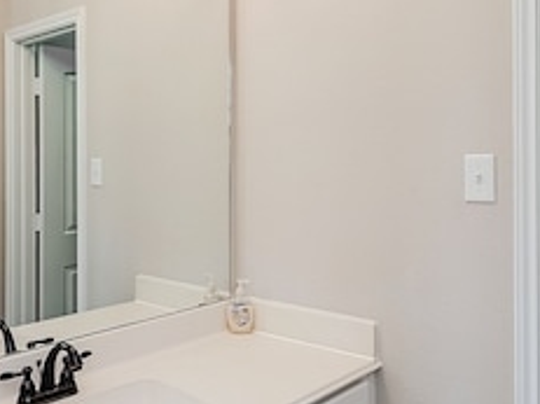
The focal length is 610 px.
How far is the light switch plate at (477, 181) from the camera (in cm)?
154.2
